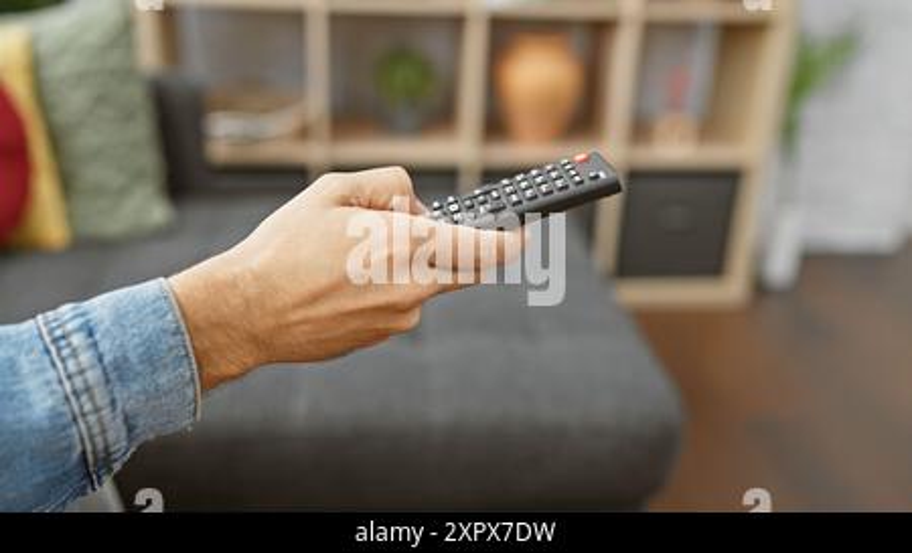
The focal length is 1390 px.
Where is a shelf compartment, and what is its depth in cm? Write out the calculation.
Location: (367, 104)
Opposite edges: (390, 17), (396, 163)
Apparent size = √((396 − 390)² + (163 − 17)²) = 146 px
True size ≈ 34.9 cm
Distance from the camera = focal length × true size / apparent size = 1390 × 34.9 / 146 = 332.3 cm
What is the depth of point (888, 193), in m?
4.004
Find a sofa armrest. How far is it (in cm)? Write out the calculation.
Location: (181, 132)
Opposite edges: (171, 73), (189, 191)
Apparent size = √((189 − 171)² + (191 − 73)²) = 119 px
True size ≈ 23.3 cm
Distance from the camera = focal length × true size / apparent size = 1390 × 23.3 / 119 = 272.2 cm
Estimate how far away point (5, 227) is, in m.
2.240
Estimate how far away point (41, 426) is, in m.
1.265
